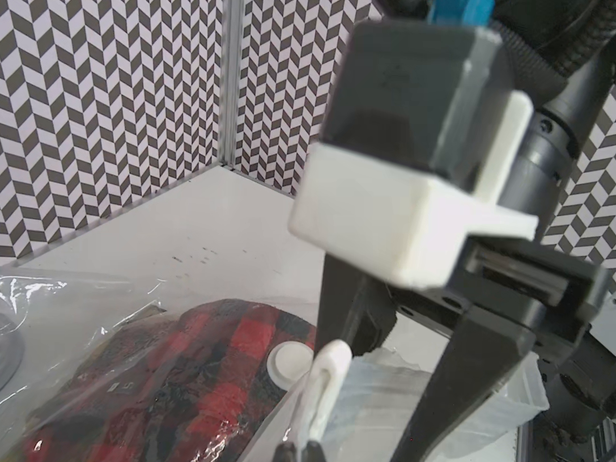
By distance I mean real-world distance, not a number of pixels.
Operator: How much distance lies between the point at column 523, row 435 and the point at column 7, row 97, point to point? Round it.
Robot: 75 centimetres
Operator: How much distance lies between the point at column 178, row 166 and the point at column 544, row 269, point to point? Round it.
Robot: 78 centimetres
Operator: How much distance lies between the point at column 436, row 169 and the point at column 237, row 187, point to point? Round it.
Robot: 78 centimetres
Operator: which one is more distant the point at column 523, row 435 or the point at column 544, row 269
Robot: the point at column 523, row 435
